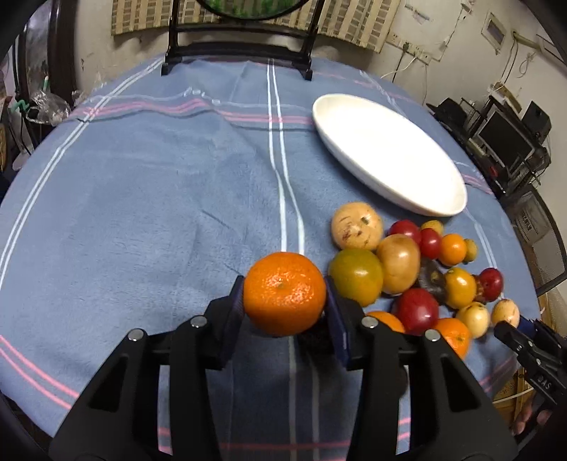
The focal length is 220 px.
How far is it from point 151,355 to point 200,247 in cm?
9.4

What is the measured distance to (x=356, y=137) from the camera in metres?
0.28

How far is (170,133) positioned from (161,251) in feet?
0.48

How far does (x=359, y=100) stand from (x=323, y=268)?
1.038ft

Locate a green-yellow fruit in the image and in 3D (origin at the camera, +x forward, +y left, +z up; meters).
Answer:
[356, 276], at (0.127, -0.046, -0.031)

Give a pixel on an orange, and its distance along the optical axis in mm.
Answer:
[284,293], 100 mm

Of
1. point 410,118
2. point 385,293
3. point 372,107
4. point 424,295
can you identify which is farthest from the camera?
point 410,118

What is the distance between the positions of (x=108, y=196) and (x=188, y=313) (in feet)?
0.44

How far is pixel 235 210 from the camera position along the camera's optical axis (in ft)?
0.56

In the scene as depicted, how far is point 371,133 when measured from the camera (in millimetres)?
301

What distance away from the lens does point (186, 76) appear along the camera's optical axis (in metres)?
0.33

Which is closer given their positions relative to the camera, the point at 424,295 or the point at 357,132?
the point at 424,295

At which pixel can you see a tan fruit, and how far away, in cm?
(399, 264), 13.1 cm

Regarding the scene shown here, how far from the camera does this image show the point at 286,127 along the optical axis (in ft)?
0.85

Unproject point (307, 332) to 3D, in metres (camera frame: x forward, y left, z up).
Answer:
(0.118, -0.014, -0.063)

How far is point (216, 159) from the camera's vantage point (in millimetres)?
196

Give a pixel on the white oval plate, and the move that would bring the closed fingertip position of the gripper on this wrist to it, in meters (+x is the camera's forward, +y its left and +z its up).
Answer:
(390,156), offset (0.145, -0.154, 0.134)

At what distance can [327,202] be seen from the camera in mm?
202

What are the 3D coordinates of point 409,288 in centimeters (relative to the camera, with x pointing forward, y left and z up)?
(13.8, -9.4, -4.7)

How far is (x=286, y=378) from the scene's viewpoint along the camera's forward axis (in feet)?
0.34

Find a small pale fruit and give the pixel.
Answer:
(505,312)

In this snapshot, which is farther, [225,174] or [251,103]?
[251,103]

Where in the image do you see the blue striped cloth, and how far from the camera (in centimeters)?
[142,213], 15.1 centimeters
